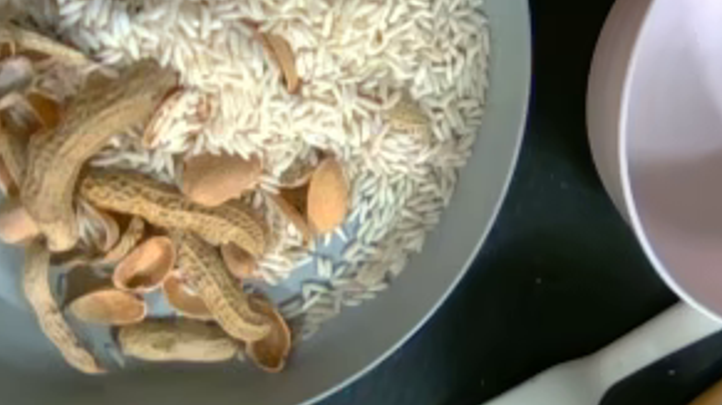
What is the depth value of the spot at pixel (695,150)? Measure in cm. 23.7 cm
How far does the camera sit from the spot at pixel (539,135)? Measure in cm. 23.1 cm
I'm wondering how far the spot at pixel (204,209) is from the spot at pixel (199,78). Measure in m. 0.033 m
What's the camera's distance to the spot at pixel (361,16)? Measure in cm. 20.1 cm
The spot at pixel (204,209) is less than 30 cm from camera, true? yes
